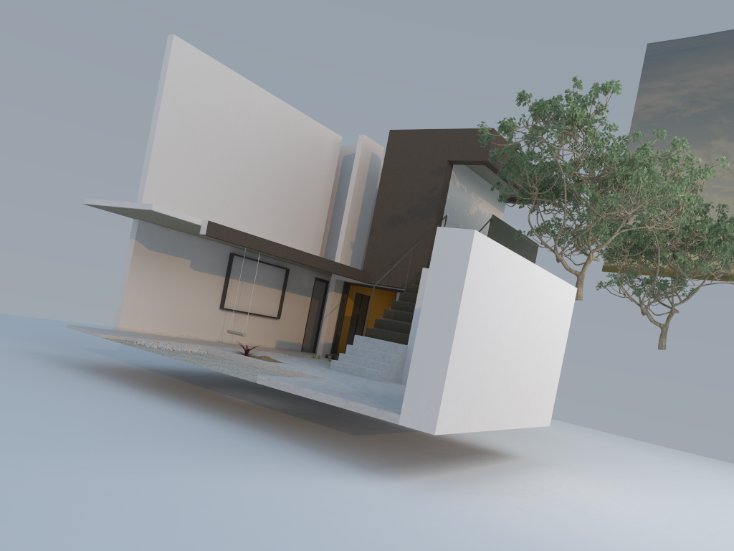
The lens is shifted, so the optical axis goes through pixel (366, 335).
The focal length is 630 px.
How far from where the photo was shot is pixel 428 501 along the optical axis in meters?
6.74

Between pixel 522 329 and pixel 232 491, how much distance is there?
4.86 m

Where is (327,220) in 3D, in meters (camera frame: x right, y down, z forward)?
(-1.09, -3.20, 17.65)

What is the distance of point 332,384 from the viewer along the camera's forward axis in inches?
371

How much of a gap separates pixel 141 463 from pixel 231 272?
346 inches

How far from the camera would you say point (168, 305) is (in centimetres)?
1313

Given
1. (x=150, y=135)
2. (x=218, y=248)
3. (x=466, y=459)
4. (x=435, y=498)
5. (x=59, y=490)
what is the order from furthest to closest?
(x=218, y=248) → (x=150, y=135) → (x=466, y=459) → (x=435, y=498) → (x=59, y=490)

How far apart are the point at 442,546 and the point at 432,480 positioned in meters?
2.43

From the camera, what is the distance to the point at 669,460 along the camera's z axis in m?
14.6

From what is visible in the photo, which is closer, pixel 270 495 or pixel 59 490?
pixel 59 490

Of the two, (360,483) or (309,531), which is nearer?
(309,531)

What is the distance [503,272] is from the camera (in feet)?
26.2

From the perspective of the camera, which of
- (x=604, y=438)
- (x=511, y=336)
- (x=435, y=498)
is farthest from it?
(x=604, y=438)

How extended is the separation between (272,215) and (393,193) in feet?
9.69

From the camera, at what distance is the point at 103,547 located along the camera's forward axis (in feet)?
13.2

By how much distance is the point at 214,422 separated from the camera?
868 centimetres

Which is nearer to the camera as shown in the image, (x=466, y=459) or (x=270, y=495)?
(x=270, y=495)

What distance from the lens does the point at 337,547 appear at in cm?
485

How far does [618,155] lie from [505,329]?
542 centimetres

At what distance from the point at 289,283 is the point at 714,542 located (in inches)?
441

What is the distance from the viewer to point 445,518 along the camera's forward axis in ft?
20.4

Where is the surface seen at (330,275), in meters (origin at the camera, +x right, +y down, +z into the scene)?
(-0.99, -1.65, 17.33)

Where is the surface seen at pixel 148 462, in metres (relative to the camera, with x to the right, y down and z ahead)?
(-2.12, 1.23, 6.14)
